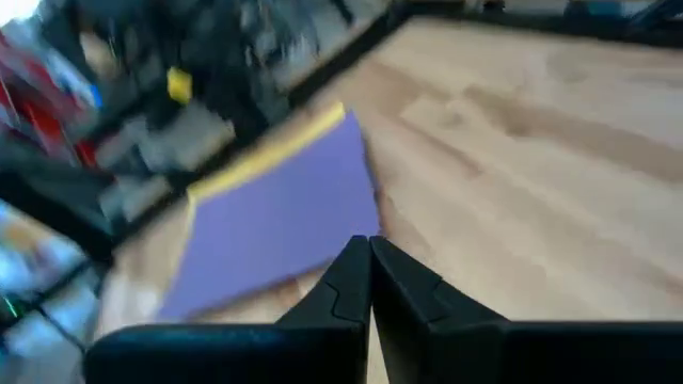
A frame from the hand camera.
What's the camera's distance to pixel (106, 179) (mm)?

621 mm

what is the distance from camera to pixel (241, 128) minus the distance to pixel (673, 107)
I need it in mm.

371 mm

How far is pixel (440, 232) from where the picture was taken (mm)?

309 mm

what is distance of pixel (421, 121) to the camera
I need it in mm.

429 mm

